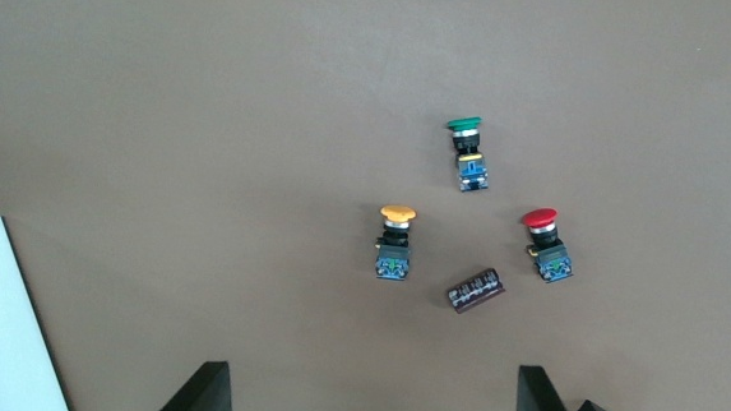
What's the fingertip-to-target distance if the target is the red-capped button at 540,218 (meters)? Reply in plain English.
The red-capped button at 540,218 is located 0.416 m from the end effector's fingertips.
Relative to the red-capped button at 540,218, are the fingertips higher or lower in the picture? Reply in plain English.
The fingertips are lower in the picture.
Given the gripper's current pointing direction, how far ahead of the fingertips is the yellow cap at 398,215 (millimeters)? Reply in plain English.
Looking down the gripper's axis, the fingertips are behind the yellow cap at 398,215 by 381 mm.
